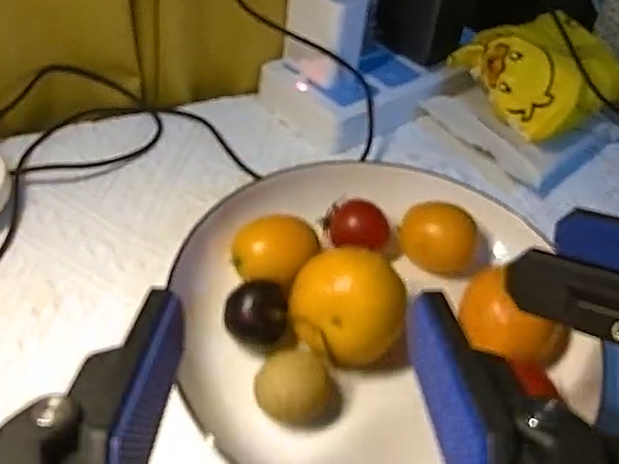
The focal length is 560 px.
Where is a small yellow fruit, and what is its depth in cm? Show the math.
Position in the image: (349, 299)
Edge pixels: (317, 352), (382, 255)
Size in the image = √((382 − 317)² + (352 − 255)²) = 117 px
True size ≈ 4.2 cm
Distance from the camera = focal length × true size ÷ size in the image = 560 × 4.2 ÷ 117 = 20.1 cm
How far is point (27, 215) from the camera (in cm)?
25.6
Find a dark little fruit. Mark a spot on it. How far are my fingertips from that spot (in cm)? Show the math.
Where the fingertips would meet: at (290, 311), depth ≈ 13.1 cm
Dark little fruit: at (257, 307), depth ≈ 19.8 cm
Ahead = object depth − fingertip depth = 19.8 − 13.1 = 6.7 cm
Right of the fingertips ≈ -1.2 cm
Down from the fingertips ≈ 1.7 cm
Distance = √(ahead² + right² + down²) = √(6.7² + (-1.2)² + 1.7²) = 7.0 cm
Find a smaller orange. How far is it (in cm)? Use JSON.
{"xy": [496, 328], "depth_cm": 19.9}
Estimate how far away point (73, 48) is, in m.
0.298
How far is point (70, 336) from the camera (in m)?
0.208
